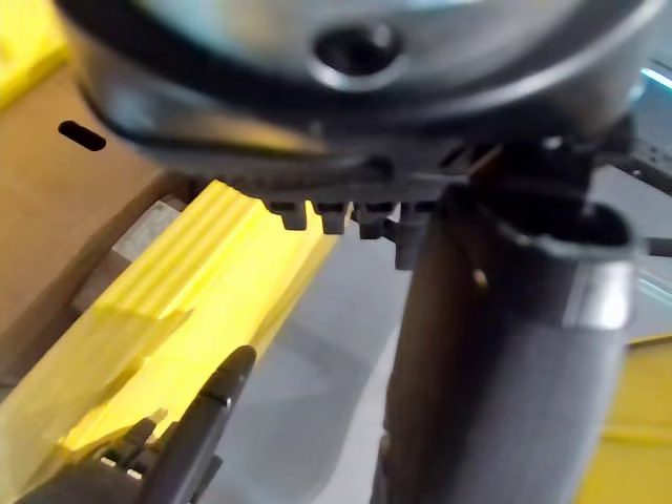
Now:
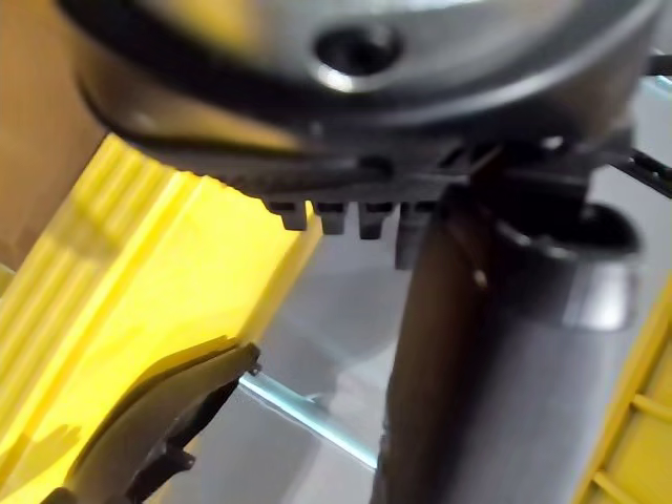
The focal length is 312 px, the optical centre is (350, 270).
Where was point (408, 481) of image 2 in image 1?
on the gripper
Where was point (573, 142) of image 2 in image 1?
on the gripper
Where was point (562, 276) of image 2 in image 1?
on the gripper
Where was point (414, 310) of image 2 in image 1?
on the gripper
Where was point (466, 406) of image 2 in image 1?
on the gripper
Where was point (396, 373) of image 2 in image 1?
on the gripper
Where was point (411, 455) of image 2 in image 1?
on the gripper
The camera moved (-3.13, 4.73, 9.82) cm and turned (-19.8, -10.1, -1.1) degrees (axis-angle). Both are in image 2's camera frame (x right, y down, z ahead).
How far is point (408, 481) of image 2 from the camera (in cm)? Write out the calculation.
In image 1: it moves with the camera, so can't triangulate
Depth ≈ 6.2 cm
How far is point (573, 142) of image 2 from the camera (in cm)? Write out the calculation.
In image 1: it moves with the camera, so can't triangulate
Depth ≈ 4.9 cm
